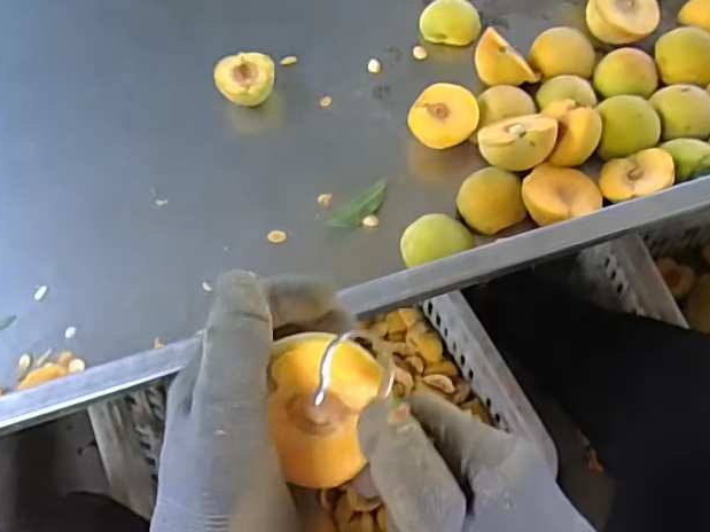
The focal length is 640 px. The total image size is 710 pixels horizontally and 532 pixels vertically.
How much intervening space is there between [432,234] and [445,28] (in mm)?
238

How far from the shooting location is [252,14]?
68.0 cm

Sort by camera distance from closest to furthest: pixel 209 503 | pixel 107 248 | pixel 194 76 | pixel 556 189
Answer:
pixel 209 503 → pixel 556 189 → pixel 107 248 → pixel 194 76

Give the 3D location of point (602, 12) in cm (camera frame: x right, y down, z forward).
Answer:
(23.0, -23.6, 58.1)

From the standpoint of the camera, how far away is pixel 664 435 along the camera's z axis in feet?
1.632

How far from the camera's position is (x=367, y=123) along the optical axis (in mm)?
589

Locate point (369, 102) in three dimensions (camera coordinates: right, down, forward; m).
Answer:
(0.014, -0.153, 0.603)

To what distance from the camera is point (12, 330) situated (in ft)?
1.733

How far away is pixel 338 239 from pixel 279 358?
28.0 centimetres

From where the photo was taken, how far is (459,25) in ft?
2.046

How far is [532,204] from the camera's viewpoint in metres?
0.495

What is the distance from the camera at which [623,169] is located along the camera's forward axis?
1.660 feet

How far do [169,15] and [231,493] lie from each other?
1.906 ft

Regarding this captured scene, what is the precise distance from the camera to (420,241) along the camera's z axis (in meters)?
0.516

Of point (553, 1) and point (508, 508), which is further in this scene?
point (553, 1)

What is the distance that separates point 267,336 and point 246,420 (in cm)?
3.3

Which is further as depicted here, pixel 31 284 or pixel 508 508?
pixel 31 284

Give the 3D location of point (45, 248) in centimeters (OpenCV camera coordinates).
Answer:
(-25.9, -1.5, 55.9)

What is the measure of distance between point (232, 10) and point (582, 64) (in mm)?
363

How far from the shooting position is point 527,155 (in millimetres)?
495

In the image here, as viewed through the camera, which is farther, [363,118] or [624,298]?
[624,298]

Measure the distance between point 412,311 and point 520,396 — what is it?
195 mm

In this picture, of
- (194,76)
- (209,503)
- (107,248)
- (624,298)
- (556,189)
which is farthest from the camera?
(624,298)
